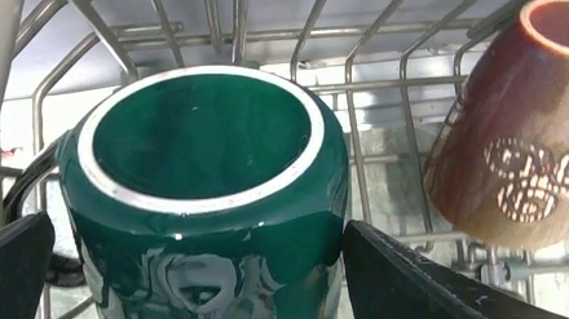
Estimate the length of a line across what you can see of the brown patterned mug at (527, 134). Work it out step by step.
Actual span ≈ 10.0 cm
Edge pixels: (527, 3), (527, 248)
Apparent span = 248 - 3 = 245 px
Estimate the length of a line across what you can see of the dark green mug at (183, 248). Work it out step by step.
Actual span ≈ 6.8 cm
Edge pixels: (85, 277), (345, 203)
Apparent span = √((345 - 85)² + (277 - 203)²) = 270 px
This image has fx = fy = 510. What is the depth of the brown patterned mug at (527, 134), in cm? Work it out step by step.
Depth = focal length · actual span / apparent span = 510 · 10.0 / 245 = 20.8 cm
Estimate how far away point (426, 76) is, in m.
0.275
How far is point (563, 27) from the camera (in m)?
0.186
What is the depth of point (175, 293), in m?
0.115
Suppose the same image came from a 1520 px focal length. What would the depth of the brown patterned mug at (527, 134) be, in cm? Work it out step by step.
Depth = focal length · actual span / apparent span = 1520 · 10.0 / 245 = 62.0 cm
